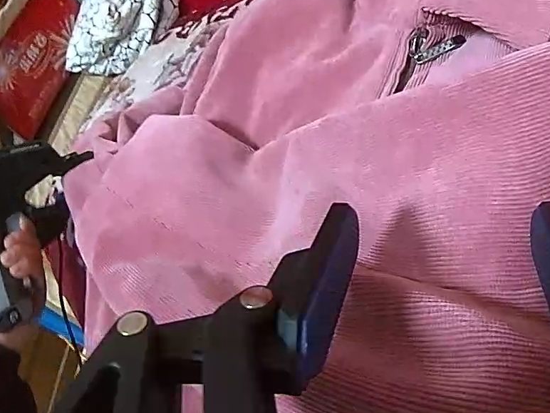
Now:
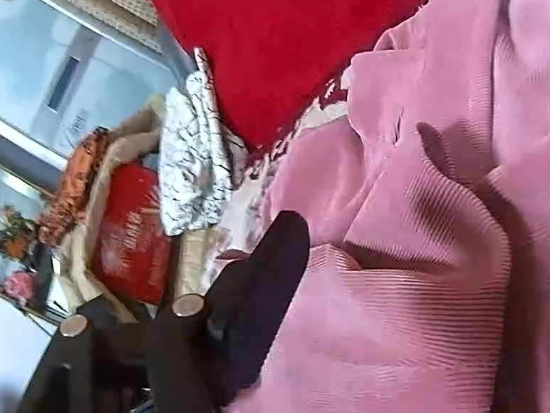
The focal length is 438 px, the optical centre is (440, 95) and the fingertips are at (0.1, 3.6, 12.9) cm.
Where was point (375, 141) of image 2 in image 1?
[377, 12]
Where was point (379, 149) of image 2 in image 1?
[379, 20]
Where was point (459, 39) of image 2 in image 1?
out of view
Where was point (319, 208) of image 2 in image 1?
[285, 60]
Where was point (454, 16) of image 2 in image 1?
out of view
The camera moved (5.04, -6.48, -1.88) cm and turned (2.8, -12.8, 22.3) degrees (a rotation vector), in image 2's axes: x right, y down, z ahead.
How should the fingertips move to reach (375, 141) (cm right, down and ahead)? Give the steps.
In image 1: (377, 12)
Lens distortion: small
With the camera's turn undone = (377, 12) rotated by (-2.8, 12.8, -22.3) degrees = (451, 45)
Parallax in y = 45 − 141 = -96 px
Pixels from centre = 45 − 95 = -50 px
Depth = (focal length × move down − pixels from centre × move ahead) ÷ parallax = (438 × (-6.48) − (-50) × (-1.88)) ÷ (-96) = (-2838.24 − 94) ÷ (-96) = -2932.24 ÷ (-96) = 30.5 cm
Right of the camera = (x − centre x) × depth ÷ focal length = (375 − 440) × 30.5 ÷ 438 = -4.5 cm
Down from the camera = (y − centre y) × depth ÷ focal length = (141 − 95) × 30.5 ÷ 438 = 3.2 cm
From the fingertips = (right, down, depth) − fingertips = (-4.5, 3.2, 30.5) − (0.1, 3.6, 12.9) = (-4.6, -0.4, 17.6) cm
Would the fingertips close on that exact spot? no
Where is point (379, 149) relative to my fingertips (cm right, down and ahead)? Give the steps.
In image 1: (379, 20)
Lens distortion: small
With the camera's turn undone = (379, 20) rotated by (-2.8, 12.8, -22.3) degrees = (456, 52)
Parallax in y = 52 − 149 = -97 px
Pixels from centre = 52 − 95 = -43 px
Depth = (focal length × move down − pixels from centre × move ahead) ÷ parallax = (438 × (-6.48) − (-43) × (-1.88)) ÷ (-97) = (-2838.24 − 80.84) ÷ (-97) = -2919.08 ÷ (-97) = 30.1 cm
Right of the camera = (x − centre x) × depth ÷ focal length = (379 − 440) × 30.1 ÷ 438 = -4.2 cm
Down from the camera = (y − centre y) × depth ÷ focal length = (149 − 95) × 30.1 ÷ 438 = 3.7 cm
From the fingertips = (right, down, depth) − fingertips = (-4.2, 3.7, 30.1) − (0.1, 3.6, 12.9) = (-4.3, 0.1, 17.2) cm
Would the fingertips close on that exact spot? no
